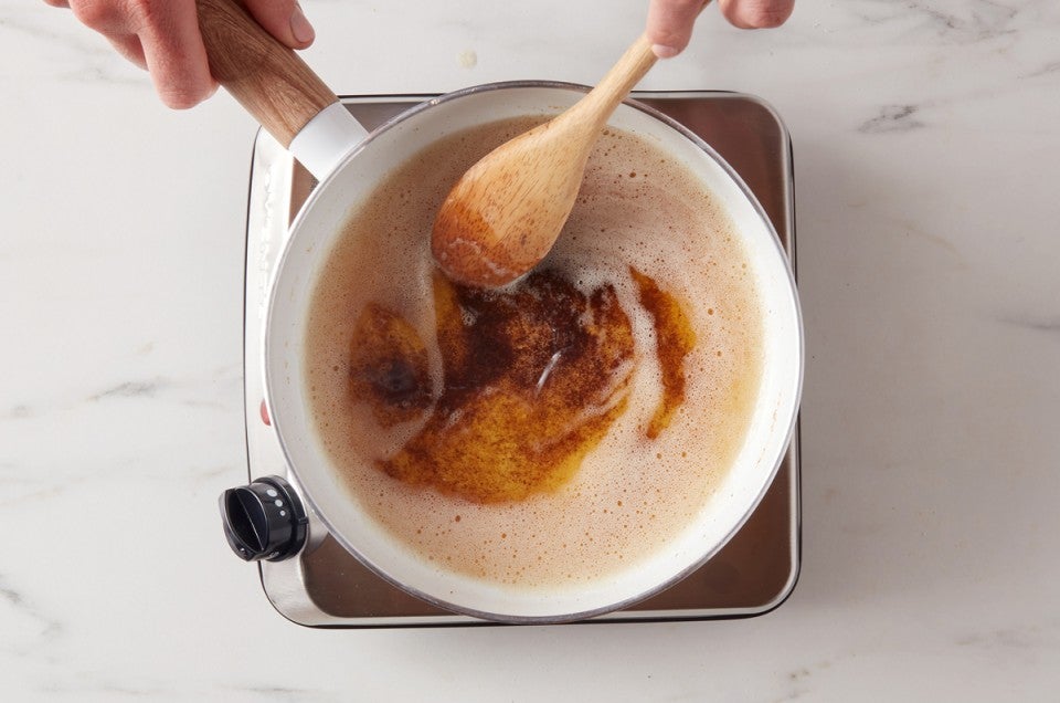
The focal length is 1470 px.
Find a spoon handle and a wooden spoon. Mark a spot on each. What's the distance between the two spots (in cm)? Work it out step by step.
Spoon handle: pixel (616, 84), depth ~ 52.0 cm
Wooden spoon: pixel (528, 186), depth ~ 54.4 cm
Offset across the image ~ 4.6 cm
Depth offset = 54.4 - 52.0 = 2.4 cm
Distance = sqrt(offset across the image**2 + depth offset**2) = sqrt(4.6**2 + 2.4**2) = 5.2 cm
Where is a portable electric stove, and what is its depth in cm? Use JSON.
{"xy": [362, 591], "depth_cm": 59.7}
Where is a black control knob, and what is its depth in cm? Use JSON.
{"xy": [264, 520], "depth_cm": 57.2}
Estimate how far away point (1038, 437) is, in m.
0.644
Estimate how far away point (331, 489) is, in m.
0.572
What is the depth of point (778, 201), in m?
0.594
